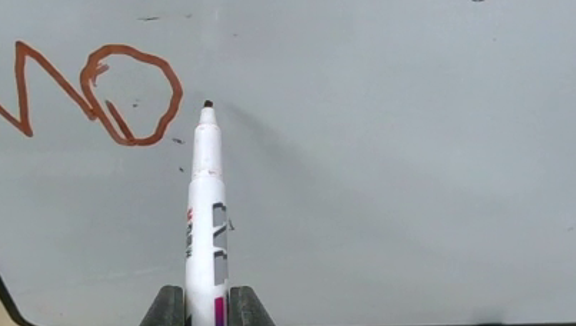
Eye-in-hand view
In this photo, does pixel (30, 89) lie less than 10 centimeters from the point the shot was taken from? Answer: no
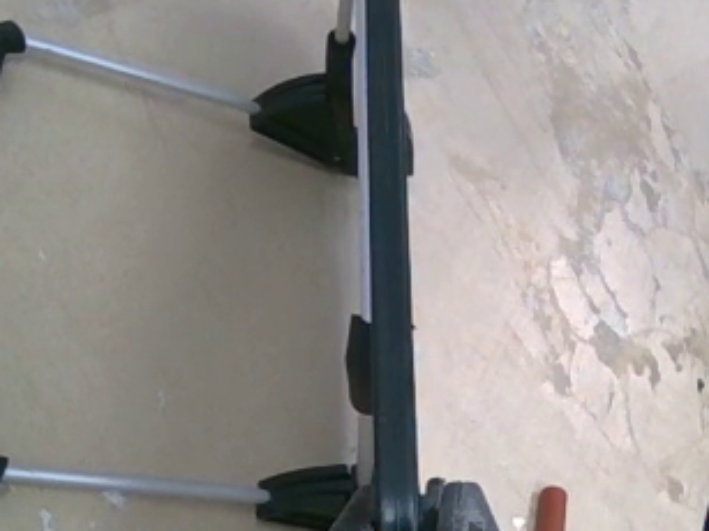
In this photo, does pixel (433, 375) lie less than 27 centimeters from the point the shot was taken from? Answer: no
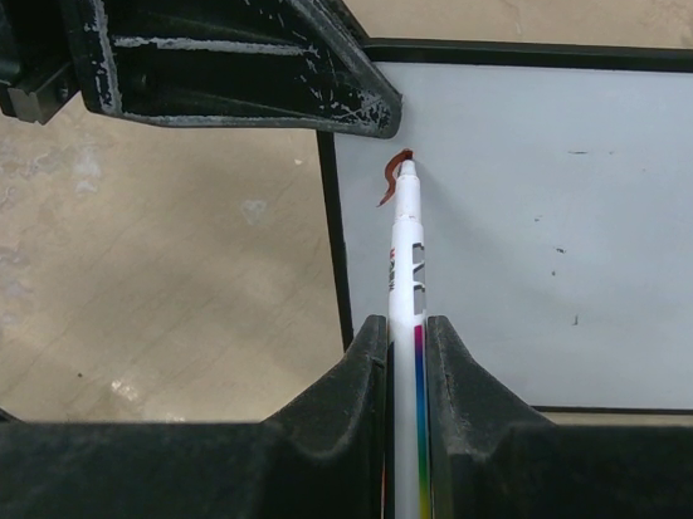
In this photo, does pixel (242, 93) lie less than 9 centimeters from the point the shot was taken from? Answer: no
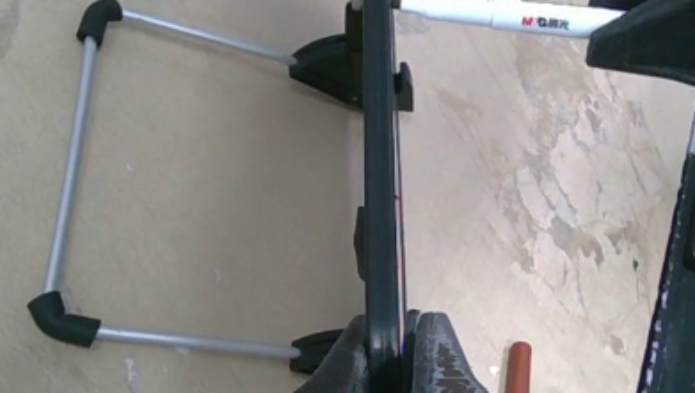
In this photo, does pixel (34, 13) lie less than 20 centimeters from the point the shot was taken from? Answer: no
